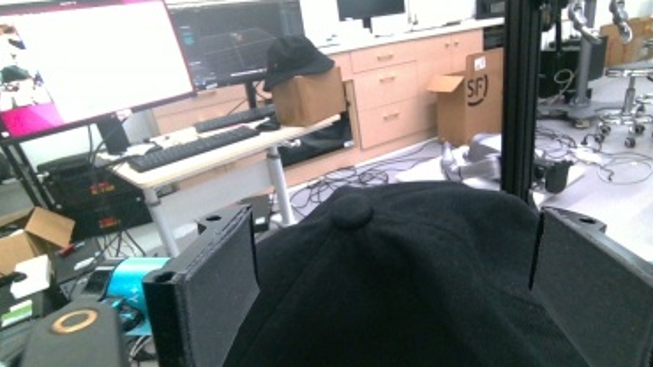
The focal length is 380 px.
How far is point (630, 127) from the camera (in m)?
2.793
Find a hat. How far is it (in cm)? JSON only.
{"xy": [295, 57], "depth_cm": 138.5}
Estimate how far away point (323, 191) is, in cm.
252.2
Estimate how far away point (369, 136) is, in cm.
286.3
